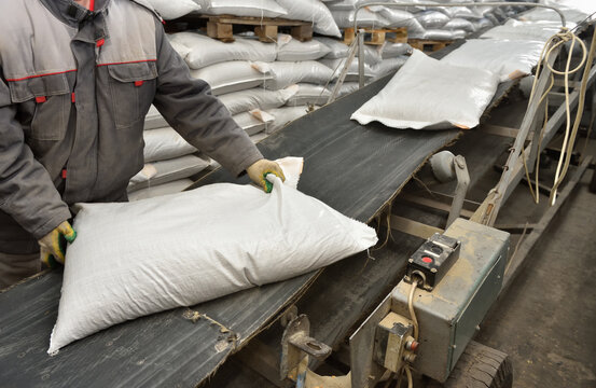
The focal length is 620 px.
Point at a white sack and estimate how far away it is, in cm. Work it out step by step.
Pixel: (194, 251)
Endpoints: (65, 280), (372, 229)
Size in the image = √((372 - 65)² + (280 - 229)²) = 311 px
Actual size ≈ 77.4 cm
Distance from the camera = focal length · actual size / size in the image = 620 · 77.4 / 311 = 154.3 cm
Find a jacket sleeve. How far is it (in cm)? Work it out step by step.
Pixel: (199, 112)
Endpoints: (156, 26), (244, 169)
Size in the image = √((244 - 156)² + (169 - 26)²) = 168 px
Actual size ≈ 50.7 cm
Distance from the camera = focal length · actual size / size in the image = 620 · 50.7 / 168 = 187.1 cm
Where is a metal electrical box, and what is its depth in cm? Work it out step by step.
Pixel: (456, 299)
Endpoints: (421, 372), (490, 227)
Size in the image = √((490 - 421)² + (372 - 227)²) = 161 px
Actual size ≈ 36.7 cm
Distance from the camera = focal length · actual size / size in the image = 620 · 36.7 / 161 = 141.3 cm
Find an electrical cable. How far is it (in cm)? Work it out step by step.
Pixel: (569, 128)
Endpoints: (552, 204), (571, 31)
Size in the image = √((571 - 552)² + (204 - 31)²) = 174 px
Actual size ≈ 66.5 cm
Distance from the camera = focal length · actual size / size in the image = 620 · 66.5 / 174 = 237.0 cm
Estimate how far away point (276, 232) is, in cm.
158.0
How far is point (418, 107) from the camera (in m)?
2.463
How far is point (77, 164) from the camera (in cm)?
171.7
